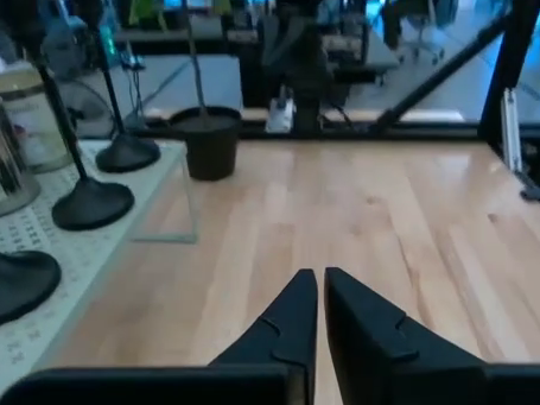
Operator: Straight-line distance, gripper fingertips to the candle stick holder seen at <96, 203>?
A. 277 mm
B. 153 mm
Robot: A
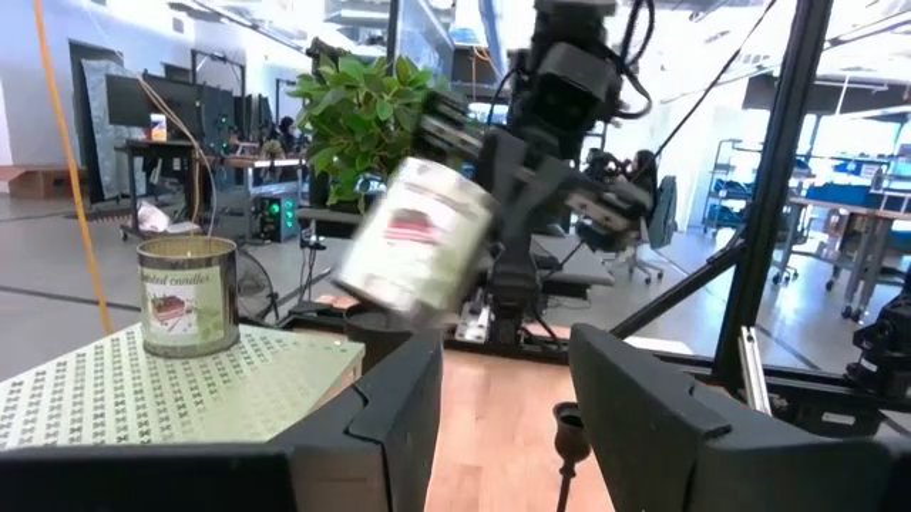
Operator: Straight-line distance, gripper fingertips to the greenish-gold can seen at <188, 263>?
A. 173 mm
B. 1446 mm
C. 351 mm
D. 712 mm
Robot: C
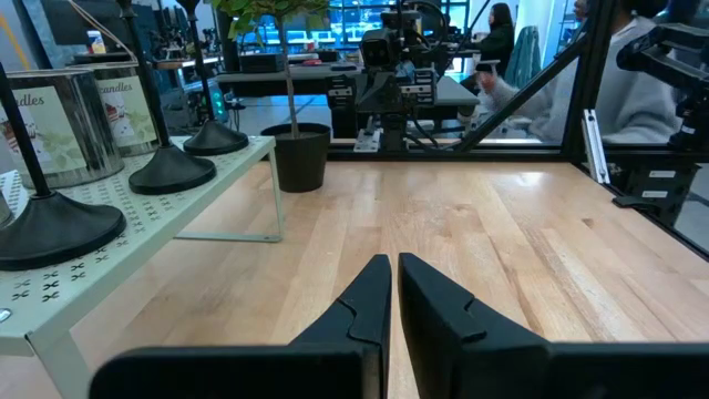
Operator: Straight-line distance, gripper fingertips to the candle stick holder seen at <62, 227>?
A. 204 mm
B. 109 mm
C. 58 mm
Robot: A
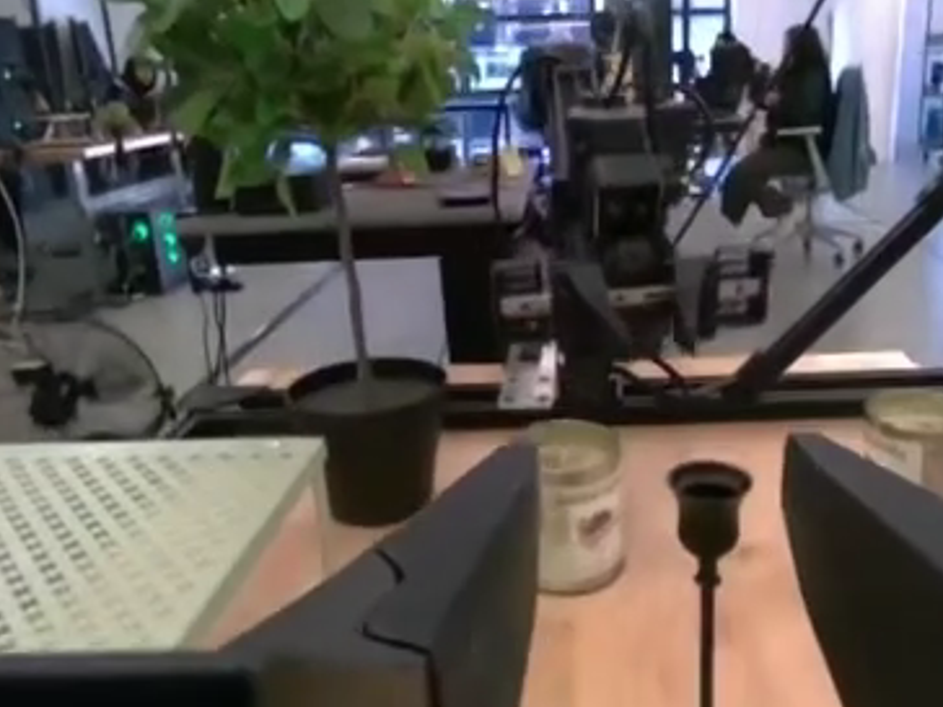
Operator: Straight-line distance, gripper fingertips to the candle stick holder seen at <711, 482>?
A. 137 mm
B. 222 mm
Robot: B
